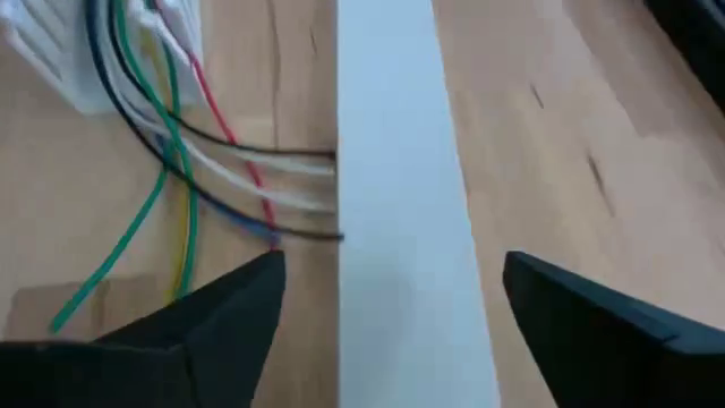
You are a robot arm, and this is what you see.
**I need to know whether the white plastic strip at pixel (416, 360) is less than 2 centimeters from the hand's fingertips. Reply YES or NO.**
NO

